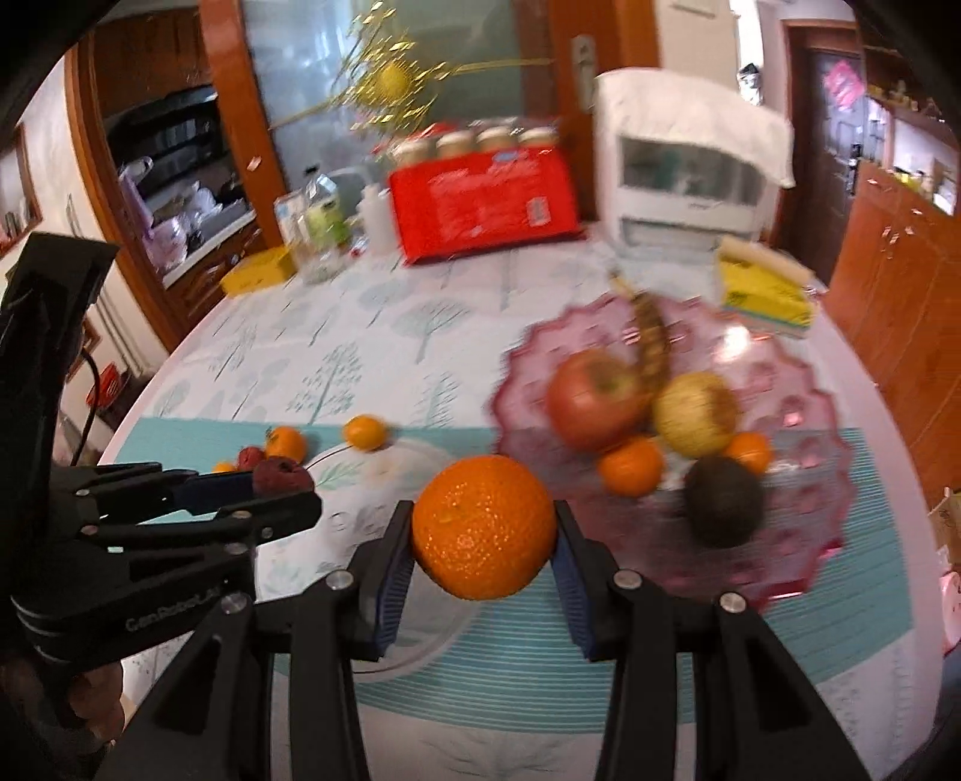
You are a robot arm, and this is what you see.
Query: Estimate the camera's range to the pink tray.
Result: About 172 millimeters.
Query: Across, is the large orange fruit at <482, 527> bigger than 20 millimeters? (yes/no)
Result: Yes.
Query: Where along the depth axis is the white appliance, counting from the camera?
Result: About 357 millimeters.
